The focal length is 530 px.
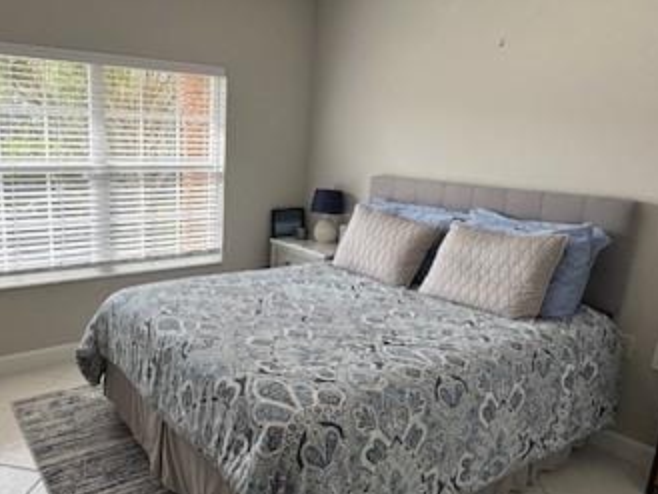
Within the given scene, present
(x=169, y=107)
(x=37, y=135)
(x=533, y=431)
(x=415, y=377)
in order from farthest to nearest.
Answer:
1. (x=169, y=107)
2. (x=37, y=135)
3. (x=533, y=431)
4. (x=415, y=377)

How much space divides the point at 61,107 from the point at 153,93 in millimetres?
636

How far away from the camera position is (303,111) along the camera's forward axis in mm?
4350

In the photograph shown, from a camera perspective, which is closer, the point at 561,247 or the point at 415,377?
the point at 415,377

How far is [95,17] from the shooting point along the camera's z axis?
3.02 meters

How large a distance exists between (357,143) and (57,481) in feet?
9.83

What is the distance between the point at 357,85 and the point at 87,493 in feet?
10.5

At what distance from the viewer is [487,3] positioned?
10.9 feet

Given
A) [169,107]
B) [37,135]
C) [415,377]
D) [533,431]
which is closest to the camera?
[415,377]

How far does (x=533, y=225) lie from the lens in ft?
9.88

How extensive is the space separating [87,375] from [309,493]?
61.4 inches

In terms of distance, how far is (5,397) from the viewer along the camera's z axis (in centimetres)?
273

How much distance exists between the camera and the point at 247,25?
3825 millimetres

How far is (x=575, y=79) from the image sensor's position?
303cm

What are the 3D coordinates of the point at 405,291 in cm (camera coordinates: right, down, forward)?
(37, 23, 295)

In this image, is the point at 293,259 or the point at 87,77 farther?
the point at 293,259

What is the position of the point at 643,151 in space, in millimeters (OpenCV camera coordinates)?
(1419, -449, 2859)

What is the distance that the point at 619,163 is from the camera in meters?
2.93

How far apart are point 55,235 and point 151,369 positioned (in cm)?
158

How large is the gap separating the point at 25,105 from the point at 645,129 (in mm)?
3230

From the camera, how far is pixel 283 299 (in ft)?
8.58

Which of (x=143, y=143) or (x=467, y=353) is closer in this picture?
(x=467, y=353)

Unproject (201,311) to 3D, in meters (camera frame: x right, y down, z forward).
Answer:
(-0.58, 0.29, 2.31)
